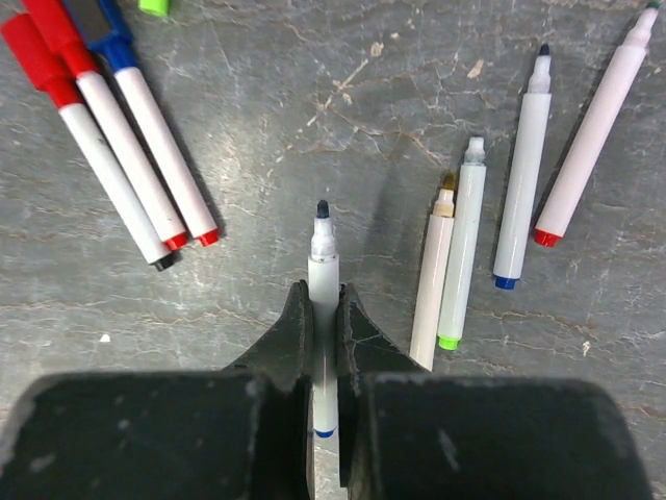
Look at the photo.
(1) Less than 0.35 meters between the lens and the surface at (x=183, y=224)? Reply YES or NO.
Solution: YES.
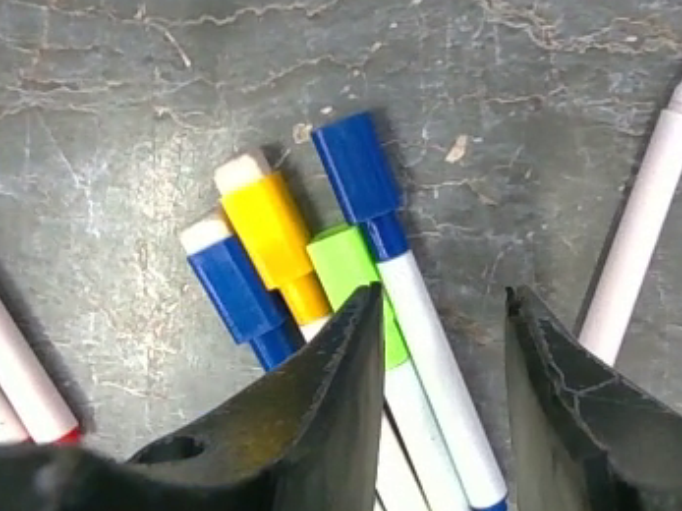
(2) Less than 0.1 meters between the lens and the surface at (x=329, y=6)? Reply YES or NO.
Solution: NO.
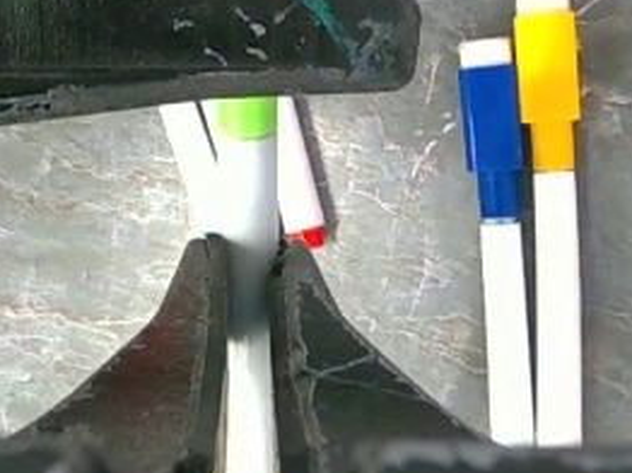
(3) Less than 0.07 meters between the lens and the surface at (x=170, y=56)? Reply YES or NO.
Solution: NO.
